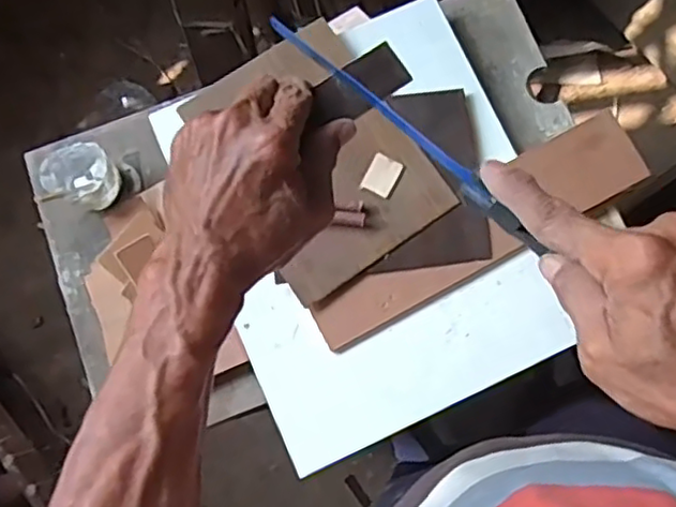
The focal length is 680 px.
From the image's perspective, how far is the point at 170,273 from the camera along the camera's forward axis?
350 mm

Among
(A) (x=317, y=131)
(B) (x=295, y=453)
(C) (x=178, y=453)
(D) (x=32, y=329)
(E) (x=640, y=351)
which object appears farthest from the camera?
(D) (x=32, y=329)

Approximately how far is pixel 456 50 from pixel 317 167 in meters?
0.406

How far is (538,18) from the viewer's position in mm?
1335

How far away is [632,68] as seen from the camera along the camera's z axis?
1289 millimetres

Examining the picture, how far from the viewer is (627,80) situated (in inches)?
50.47

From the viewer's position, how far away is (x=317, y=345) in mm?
689

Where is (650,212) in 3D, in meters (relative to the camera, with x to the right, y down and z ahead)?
(0.466, -0.061, 0.986)

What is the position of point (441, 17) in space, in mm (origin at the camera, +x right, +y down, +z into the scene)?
(113, -256, 721)

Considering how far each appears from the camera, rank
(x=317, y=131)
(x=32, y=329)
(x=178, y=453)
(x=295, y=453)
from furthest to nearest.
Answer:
(x=32, y=329)
(x=295, y=453)
(x=317, y=131)
(x=178, y=453)

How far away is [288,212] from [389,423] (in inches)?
15.35

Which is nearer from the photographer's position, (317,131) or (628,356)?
(628,356)

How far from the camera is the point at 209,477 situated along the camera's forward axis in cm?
124.5

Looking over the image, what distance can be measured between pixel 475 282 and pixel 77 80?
3.339 feet

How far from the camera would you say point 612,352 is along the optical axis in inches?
10.65

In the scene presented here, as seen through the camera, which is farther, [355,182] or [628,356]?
[355,182]

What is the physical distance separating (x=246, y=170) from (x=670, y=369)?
0.211m

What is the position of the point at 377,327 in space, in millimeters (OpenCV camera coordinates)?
(41, 73, 688)

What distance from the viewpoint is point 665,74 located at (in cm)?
125.3

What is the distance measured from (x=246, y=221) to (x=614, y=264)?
179 mm

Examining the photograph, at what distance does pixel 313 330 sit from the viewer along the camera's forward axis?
2.265ft

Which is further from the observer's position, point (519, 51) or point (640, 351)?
point (519, 51)

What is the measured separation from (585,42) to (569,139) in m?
0.686
